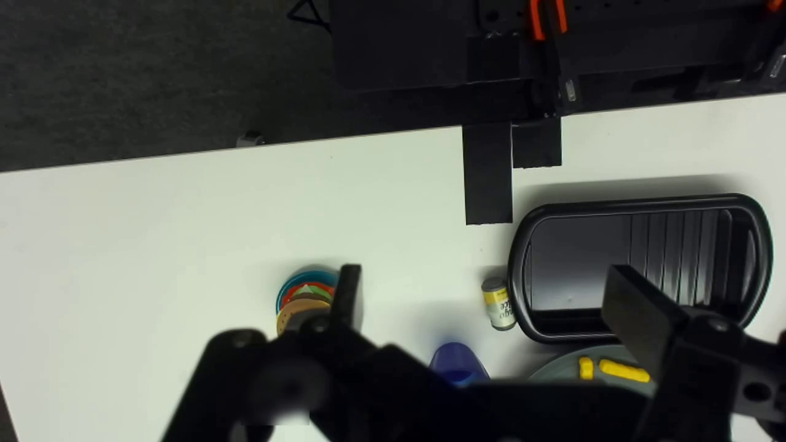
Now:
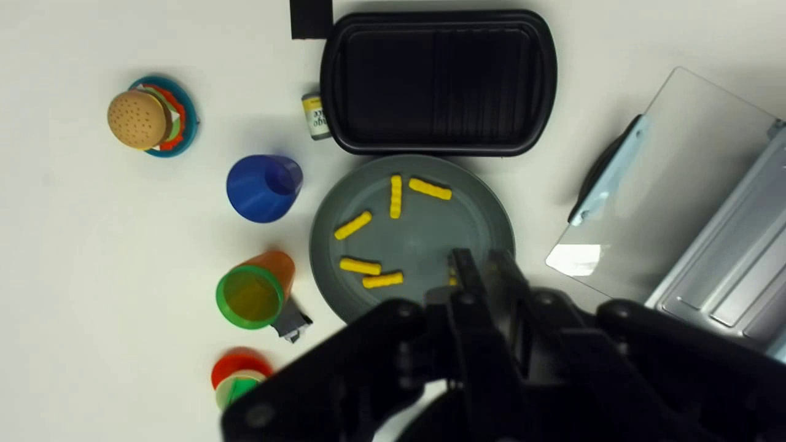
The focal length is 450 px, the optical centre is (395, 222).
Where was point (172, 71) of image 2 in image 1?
[332, 262]
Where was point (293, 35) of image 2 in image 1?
[468, 221]
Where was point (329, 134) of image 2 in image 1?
[515, 323]
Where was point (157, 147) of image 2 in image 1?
hidden
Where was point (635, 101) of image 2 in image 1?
out of view
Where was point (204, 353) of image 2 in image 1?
out of view
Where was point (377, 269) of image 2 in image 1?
out of view
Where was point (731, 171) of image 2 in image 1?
out of view
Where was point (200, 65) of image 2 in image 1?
[365, 255]
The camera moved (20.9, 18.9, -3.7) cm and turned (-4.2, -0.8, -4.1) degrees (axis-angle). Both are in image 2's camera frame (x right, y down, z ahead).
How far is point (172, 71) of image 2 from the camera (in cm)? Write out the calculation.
Match in image 1: (332, 262)
Lens distortion: small
Without the rotation = (332, 262) rotated by (4.2, 0.8, 4.1) degrees = (337, 225)
Shift in x = 337 - 172 = 165 px
Pixels from centre = 337 - 395 = -58 px
Depth = (focal length × move right - pixels from centre × move ahead) / shift = (450 × 20.9 - (-58) × (-3.7)) / 165 = (9405 - 214.6) / 165 = 9190.4 / 165 = 55.7 cm
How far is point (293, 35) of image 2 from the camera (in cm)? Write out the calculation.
Match in image 1: (468, 221)
Lens distortion: small
Without the rotation = (468, 221) rotated by (4.2, 0.8, 4.1) degrees = (476, 193)
Shift in x = 476 - 293 = 183 px
Pixels from centre = 476 - 395 = 81 px
Depth = (focal length × move right - pixels from centre × move ahead) / shift = (450 × 20.9 - 81 × (-3.7)) / 183 = (9405 - (-299.7)) / 183 = 9704.7 / 183 = 53.0 cm
